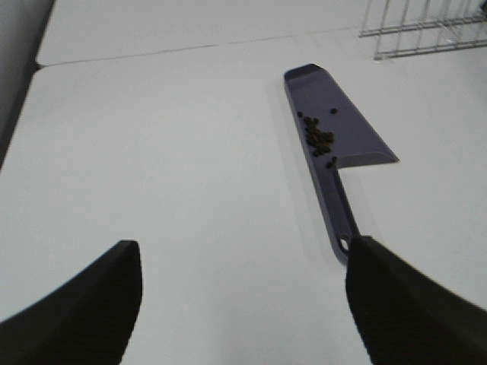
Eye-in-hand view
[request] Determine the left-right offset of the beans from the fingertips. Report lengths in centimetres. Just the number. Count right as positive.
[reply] 11.2
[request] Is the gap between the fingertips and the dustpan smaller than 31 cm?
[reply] No.
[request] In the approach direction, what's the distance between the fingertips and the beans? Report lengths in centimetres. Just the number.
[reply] 39.0
